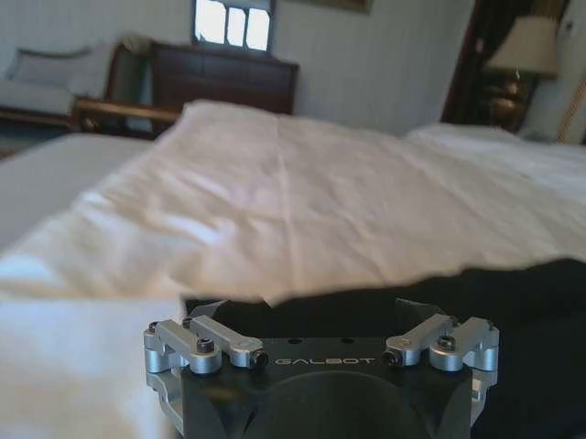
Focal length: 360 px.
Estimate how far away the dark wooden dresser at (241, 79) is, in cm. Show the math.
Actual size ~ 113.8 cm
Edges: (152, 75), (295, 82)
Size in pixels = sqrt((295 - 152)**2 + (82 - 75)**2) = 143 px
Depth = focal length * actual size / size in pixels = 360 * 113.8 / 143 = 286.5 cm
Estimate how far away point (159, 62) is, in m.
2.807
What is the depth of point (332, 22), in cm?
324.3
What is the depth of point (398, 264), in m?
0.425
